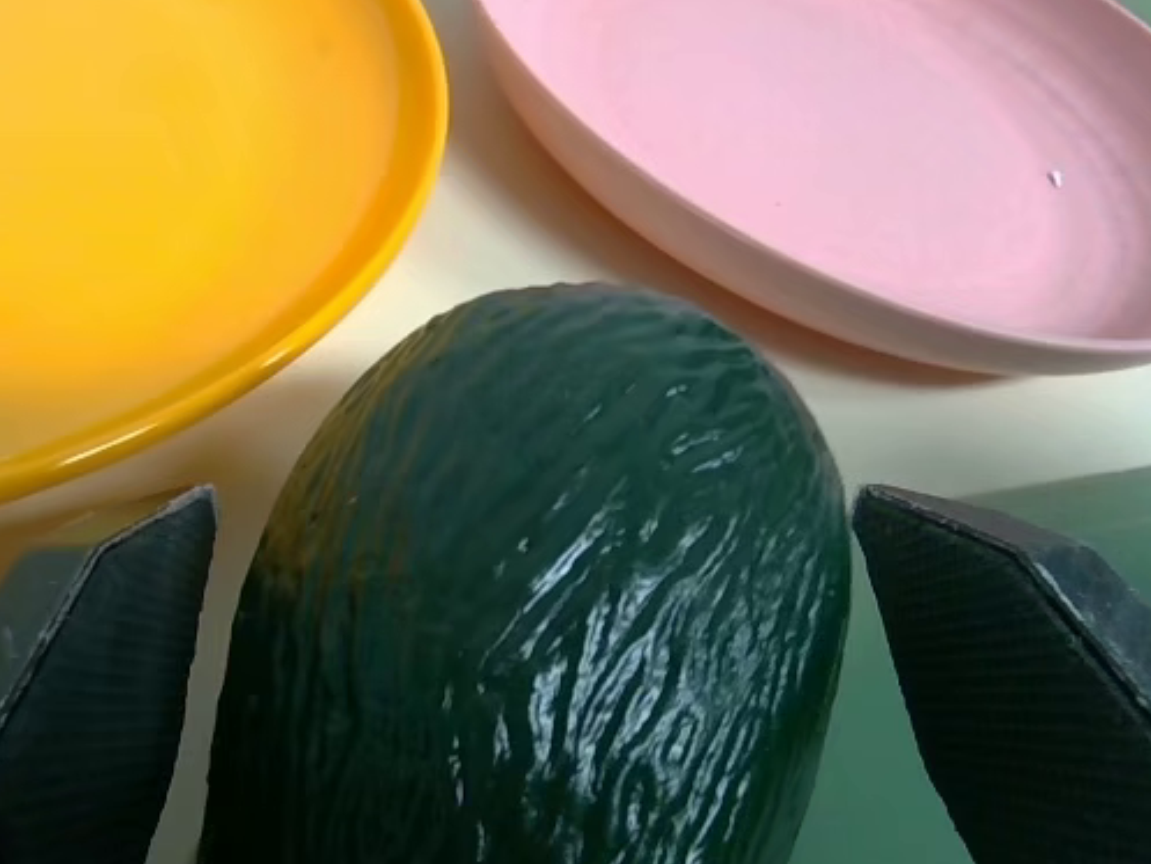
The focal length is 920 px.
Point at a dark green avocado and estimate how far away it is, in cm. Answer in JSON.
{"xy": [538, 633], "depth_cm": 6.6}
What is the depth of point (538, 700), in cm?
6.4
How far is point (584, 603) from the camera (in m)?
0.067
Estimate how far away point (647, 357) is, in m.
0.083
